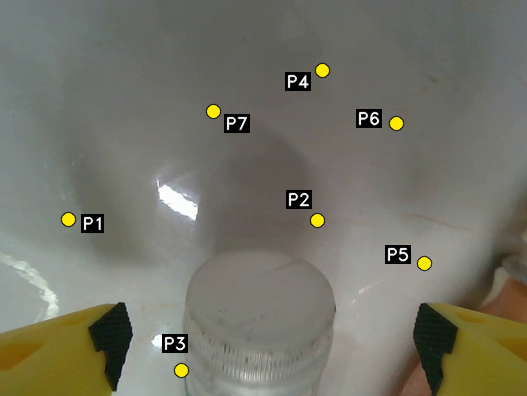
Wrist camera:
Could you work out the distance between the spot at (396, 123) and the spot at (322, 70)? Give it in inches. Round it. roughly 1 inch
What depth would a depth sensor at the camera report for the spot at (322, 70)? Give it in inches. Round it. roughly 3 inches
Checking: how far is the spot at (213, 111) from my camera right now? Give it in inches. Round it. roughly 3 inches
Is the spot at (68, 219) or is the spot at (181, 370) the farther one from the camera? the spot at (181, 370)
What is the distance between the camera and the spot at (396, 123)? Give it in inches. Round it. roughly 4 inches
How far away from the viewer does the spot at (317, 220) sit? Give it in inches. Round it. roughly 4 inches
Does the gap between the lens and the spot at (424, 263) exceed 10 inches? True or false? false
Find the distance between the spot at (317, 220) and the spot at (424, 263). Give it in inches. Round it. roughly 2 inches
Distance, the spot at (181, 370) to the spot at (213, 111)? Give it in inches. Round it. roughly 4 inches
